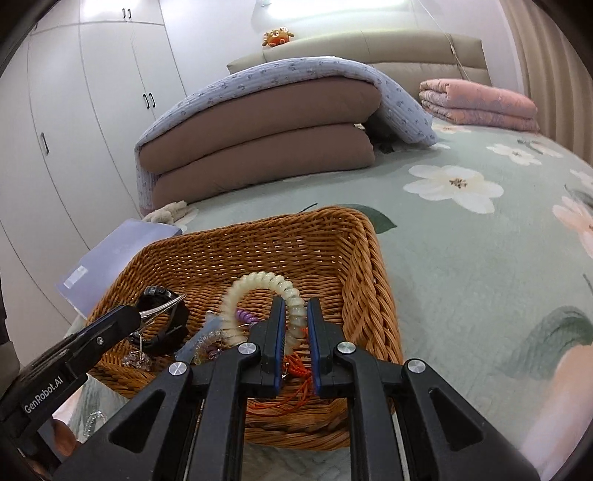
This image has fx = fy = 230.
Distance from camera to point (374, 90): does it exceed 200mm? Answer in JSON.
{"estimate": true}
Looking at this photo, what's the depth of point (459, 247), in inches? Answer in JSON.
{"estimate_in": 8.1}
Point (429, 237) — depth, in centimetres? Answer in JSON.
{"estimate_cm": 23.2}
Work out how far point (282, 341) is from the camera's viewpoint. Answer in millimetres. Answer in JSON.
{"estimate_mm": 86}
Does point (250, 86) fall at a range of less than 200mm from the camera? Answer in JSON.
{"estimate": false}
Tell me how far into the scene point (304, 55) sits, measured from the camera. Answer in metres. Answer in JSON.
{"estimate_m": 1.070}
